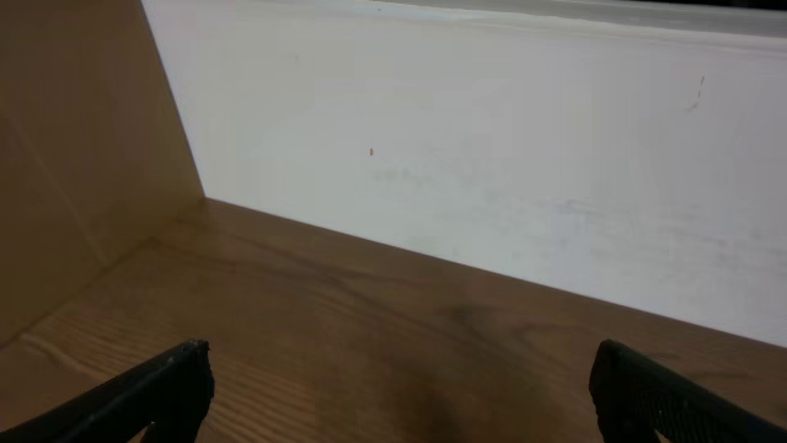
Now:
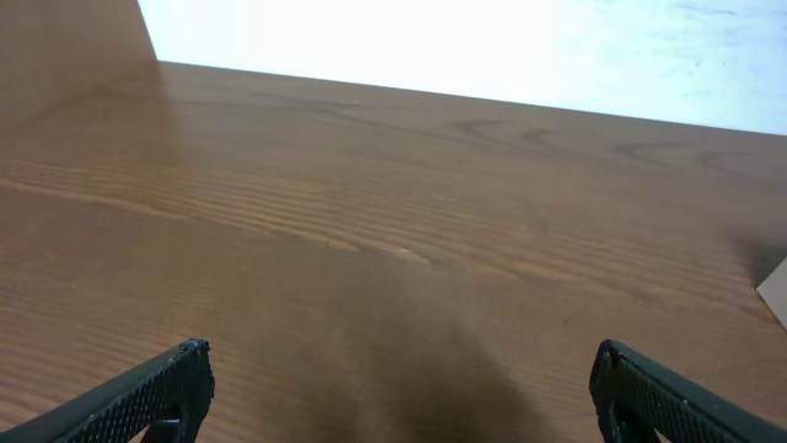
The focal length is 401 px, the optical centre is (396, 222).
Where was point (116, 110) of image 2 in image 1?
[163, 266]
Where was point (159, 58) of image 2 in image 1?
[206, 195]
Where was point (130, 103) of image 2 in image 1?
[175, 259]
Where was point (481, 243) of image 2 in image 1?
out of view
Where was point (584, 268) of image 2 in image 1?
out of view
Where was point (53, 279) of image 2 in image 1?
out of view
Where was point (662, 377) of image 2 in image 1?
on the gripper
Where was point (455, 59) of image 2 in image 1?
[460, 238]
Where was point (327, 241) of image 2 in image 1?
out of view
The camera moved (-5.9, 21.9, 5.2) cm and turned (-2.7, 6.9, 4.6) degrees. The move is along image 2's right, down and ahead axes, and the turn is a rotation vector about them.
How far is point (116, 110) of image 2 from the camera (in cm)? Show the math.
Same point in image 1: (163, 266)
Lens distortion: small
Without the rotation = (163, 266) rotated by (2.7, -6.9, -4.6) degrees = (99, 272)
Disparity in y = 272 - 110 = 162 px
Pixels from centre = 272 - 222 = 50 px
Depth = (focal length * move down - pixels from centre * move ahead) / disparity = (401 * 21.9 - 50 * 5.2) / 162 = (8781.9 - 260) / 162 = 8521.9 / 162 = 52.6 cm
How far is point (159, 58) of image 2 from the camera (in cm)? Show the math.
Same point in image 1: (206, 195)
Lens distortion: small
Without the rotation = (206, 195) rotated by (2.7, -6.9, -4.6) degrees = (140, 192)
Disparity in y = 192 - 58 = 134 px
Pixels from centre = 192 - 222 = -30 px
Depth = (focal length * move down - pixels from centre * move ahead) / disparity = (401 * 21.9 - (-30) * 5.2) / 134 = (8781.9 - (-156)) / 134 = 8937.9 / 134 = 66.7 cm
